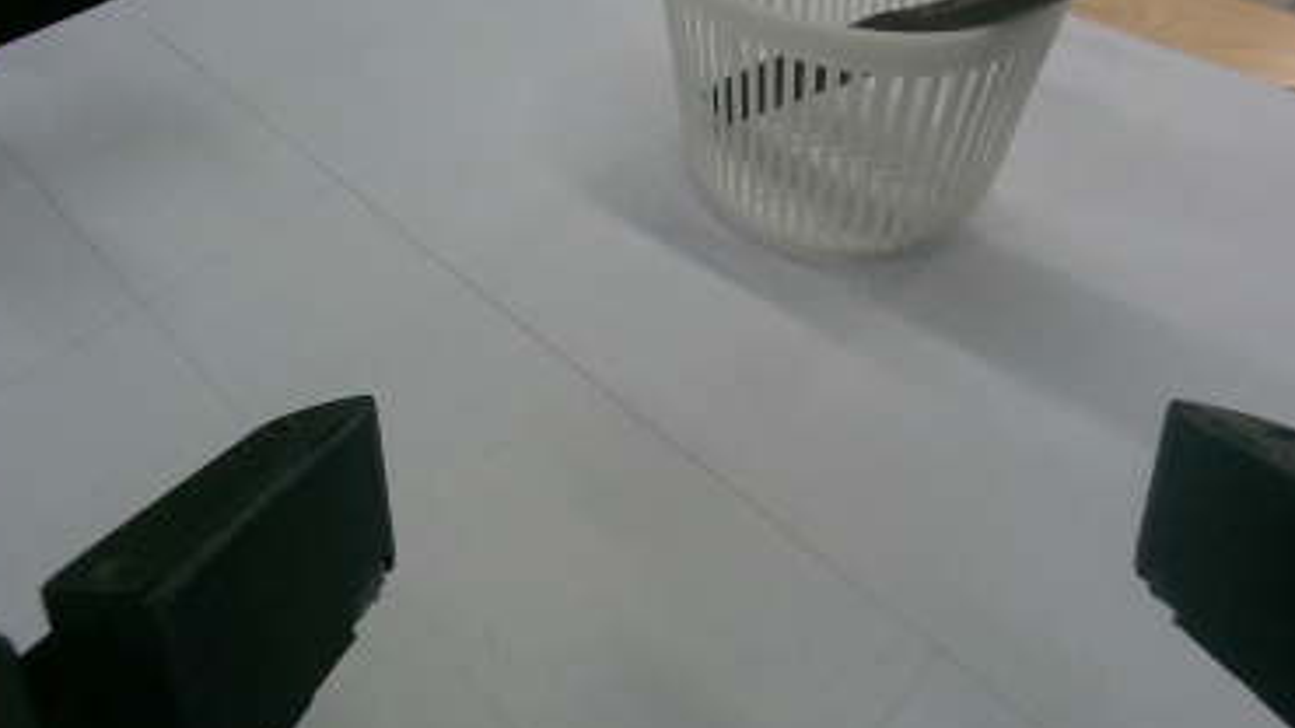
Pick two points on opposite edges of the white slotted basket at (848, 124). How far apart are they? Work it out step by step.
Actual size ≈ 11.6 cm
Edge pixels: (680, 110), (1020, 110)
Size in pixels = 1020 - 680 = 340 px
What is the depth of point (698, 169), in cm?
30.3
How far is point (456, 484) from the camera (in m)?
0.245
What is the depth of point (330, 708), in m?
0.208
